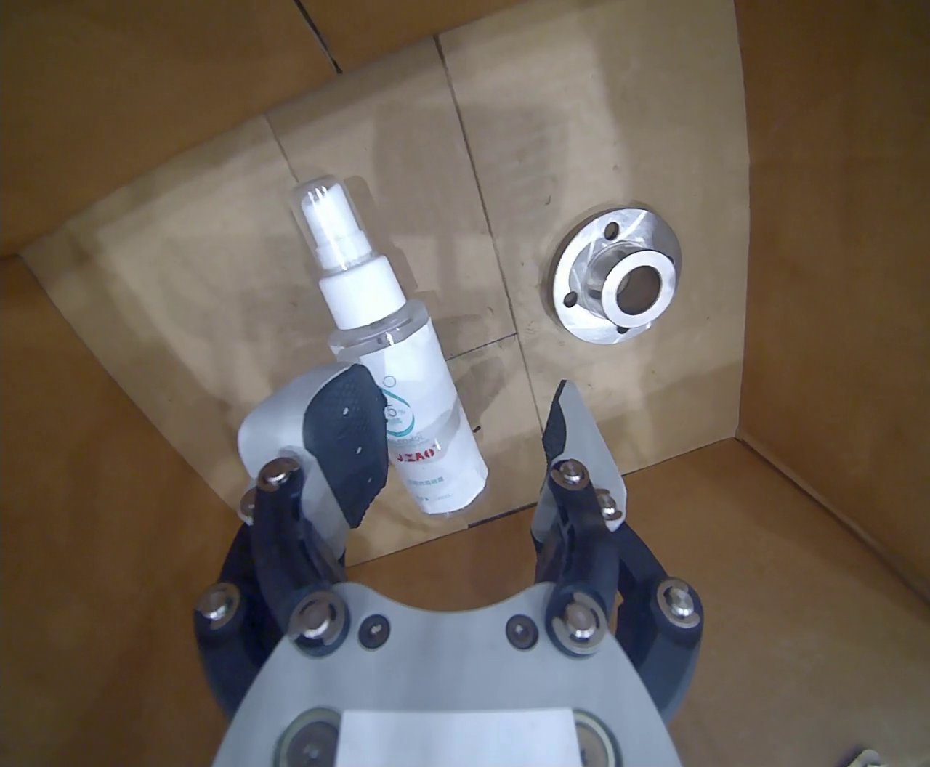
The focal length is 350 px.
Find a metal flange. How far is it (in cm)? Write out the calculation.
Location: (615, 275)
Opposite edges: (565, 327), (667, 224)
Span in the image = √((667 - 565)² + (327 - 224)²) = 145 px
Physical span ≈ 6.0 cm
Distance = focal length · physical span / span in the image = 350 · 6.0 / 145 = 14.5 cm
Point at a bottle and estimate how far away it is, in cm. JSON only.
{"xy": [386, 331], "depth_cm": 11.4}
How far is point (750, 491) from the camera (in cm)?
17.7
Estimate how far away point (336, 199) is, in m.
0.11
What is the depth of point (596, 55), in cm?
12.7
